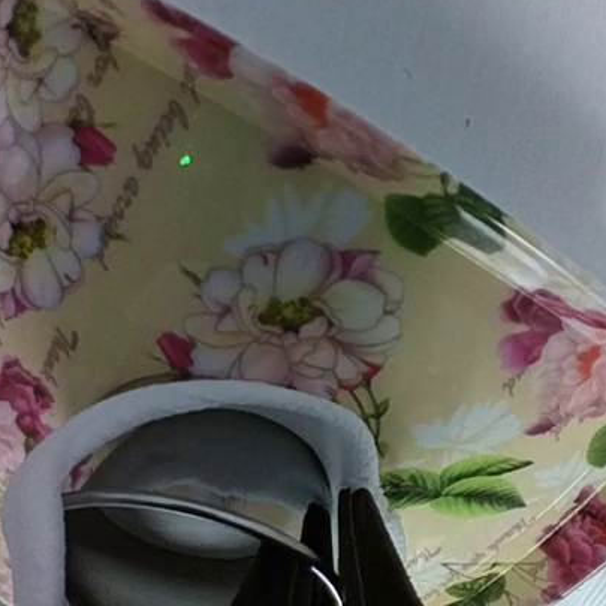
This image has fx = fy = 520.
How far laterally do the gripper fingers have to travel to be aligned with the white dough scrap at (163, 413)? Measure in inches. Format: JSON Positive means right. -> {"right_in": -1.3}
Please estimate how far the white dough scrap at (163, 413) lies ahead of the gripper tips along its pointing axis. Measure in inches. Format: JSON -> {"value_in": 0.2}
